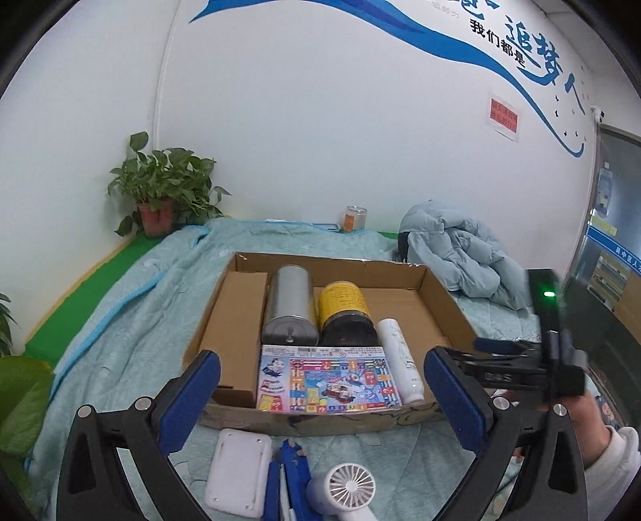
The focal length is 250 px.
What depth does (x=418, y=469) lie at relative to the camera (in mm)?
253

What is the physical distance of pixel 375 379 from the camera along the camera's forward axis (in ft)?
1.173

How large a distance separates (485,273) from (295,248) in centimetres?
65.1

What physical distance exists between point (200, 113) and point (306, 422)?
1151mm

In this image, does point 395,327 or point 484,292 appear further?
point 484,292

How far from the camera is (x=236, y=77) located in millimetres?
749

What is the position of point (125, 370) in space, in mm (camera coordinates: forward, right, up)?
(316, -353, -167)

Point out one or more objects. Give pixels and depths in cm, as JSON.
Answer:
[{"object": "crumpled pale-blue jacket", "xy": [461, 253], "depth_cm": 68.4}, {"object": "teal quilt", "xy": [120, 321], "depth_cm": 40.5}, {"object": "small orange-labelled jar", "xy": [355, 219], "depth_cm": 105.6}, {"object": "potted plant", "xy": [158, 188], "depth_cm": 69.4}, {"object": "white wall", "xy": [321, 140], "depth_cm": 94.7}]

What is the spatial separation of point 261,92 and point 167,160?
1.576ft

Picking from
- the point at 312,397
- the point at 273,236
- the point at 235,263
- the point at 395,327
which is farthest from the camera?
the point at 273,236

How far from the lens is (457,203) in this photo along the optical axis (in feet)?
3.804

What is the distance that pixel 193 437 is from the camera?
0.260m

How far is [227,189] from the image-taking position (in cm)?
99.0

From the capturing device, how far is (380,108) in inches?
35.21

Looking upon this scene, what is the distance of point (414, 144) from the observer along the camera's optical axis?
3.252 ft

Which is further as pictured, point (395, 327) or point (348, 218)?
point (348, 218)

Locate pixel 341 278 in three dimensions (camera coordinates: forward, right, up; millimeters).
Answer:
(633, 52, -2)

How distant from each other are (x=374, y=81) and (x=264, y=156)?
2.025ft
